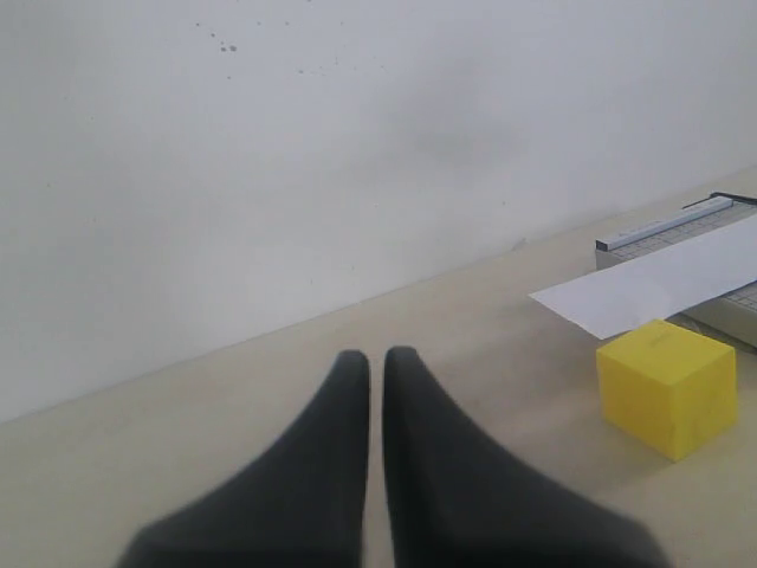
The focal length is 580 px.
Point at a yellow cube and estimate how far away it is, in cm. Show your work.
Location: (665, 386)
Edges: (667, 322), (667, 457)
Apparent span = 457 - 322 = 135 px
True span ≈ 9.1 cm
Depth = focal length × true span / apparent span = 580 × 9.1 / 135 = 39.1 cm
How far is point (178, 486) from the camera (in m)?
0.46
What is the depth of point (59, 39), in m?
0.54
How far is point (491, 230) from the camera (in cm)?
74.5
